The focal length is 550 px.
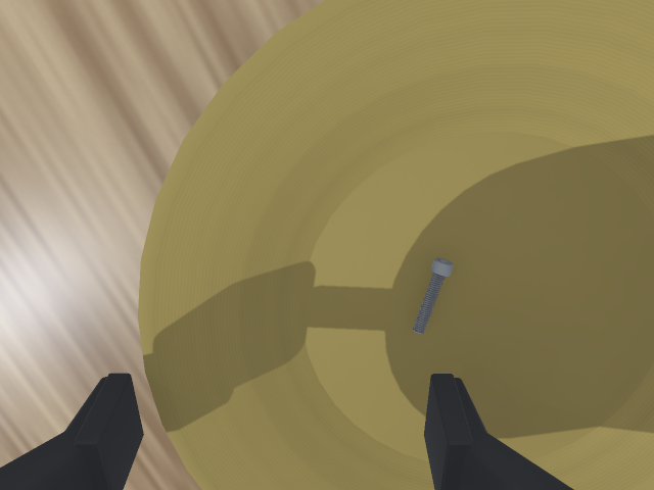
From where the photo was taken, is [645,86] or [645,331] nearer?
[645,86]

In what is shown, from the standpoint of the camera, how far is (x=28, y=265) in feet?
0.46

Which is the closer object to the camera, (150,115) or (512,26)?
(512,26)

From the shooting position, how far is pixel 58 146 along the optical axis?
0.13 meters

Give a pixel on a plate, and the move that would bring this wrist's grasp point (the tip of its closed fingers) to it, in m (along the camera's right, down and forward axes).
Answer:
[360, 224], offset (0.018, -0.042, 0.003)

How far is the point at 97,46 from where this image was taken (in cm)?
12.4

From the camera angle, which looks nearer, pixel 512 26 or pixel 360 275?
pixel 512 26

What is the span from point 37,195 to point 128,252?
2.6 cm

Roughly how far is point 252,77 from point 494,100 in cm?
5.1

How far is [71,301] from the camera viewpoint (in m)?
0.14

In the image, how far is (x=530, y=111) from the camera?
4.62 inches

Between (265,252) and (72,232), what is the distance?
0.05 metres

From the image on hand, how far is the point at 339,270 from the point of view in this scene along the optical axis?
0.13m

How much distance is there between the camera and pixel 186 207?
115mm

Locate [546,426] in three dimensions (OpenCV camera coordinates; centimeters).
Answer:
(5.7, 4.7, 14.3)

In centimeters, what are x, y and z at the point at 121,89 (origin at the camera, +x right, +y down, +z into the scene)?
(-4.7, -3.6, 12.7)

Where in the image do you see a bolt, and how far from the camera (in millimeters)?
[432,293], 129 millimeters

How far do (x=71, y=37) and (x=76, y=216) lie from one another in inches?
1.65

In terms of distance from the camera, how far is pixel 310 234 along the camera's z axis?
129 millimetres
